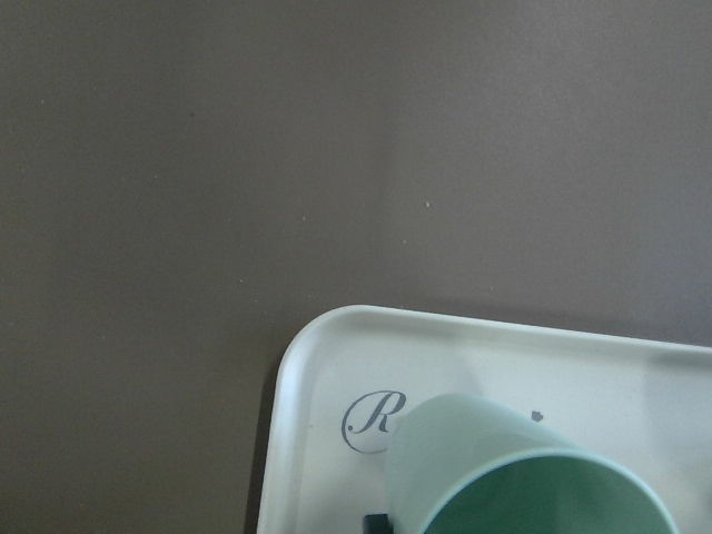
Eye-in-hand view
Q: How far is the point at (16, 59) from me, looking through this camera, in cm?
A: 23.0 centimeters
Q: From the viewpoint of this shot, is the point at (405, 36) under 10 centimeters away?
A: Nope
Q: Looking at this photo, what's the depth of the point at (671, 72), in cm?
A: 24.8 centimeters
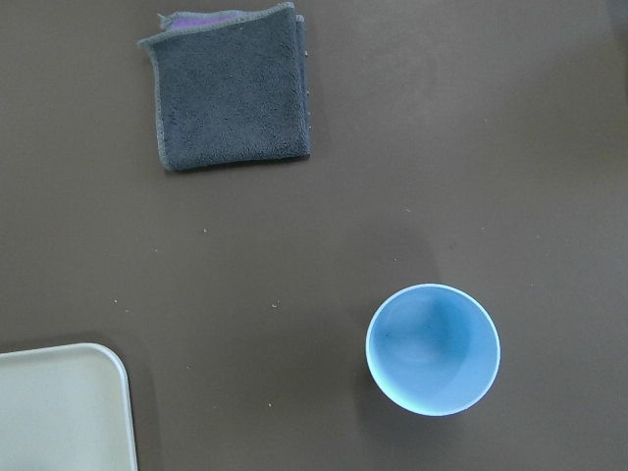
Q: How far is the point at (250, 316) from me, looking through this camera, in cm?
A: 36.5 centimeters
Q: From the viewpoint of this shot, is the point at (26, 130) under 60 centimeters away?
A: Yep
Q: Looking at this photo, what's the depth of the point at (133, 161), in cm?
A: 38.7 centimeters
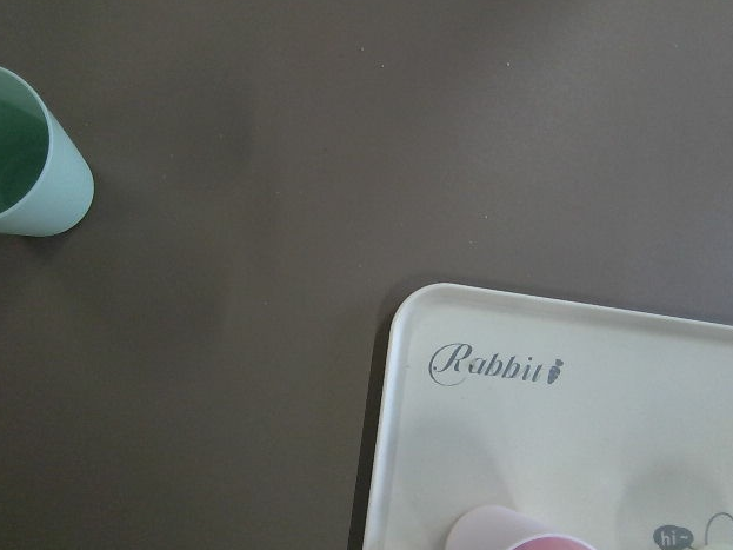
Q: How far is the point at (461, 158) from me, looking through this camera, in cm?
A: 36.4 centimeters
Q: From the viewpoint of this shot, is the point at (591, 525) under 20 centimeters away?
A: Nope
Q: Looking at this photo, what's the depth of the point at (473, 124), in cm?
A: 36.8 centimeters
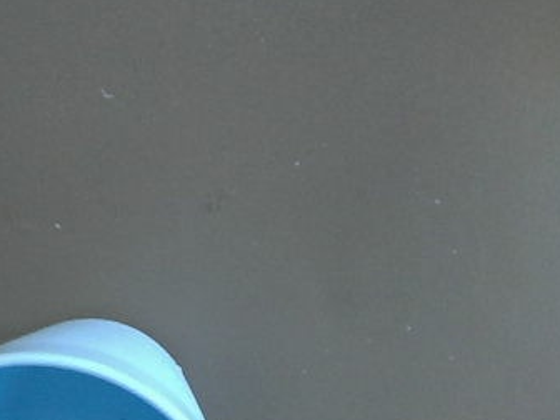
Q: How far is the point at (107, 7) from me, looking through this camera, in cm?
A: 21.5 centimeters
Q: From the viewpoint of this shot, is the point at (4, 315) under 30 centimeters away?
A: Yep
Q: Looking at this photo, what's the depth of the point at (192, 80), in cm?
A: 21.8 centimeters
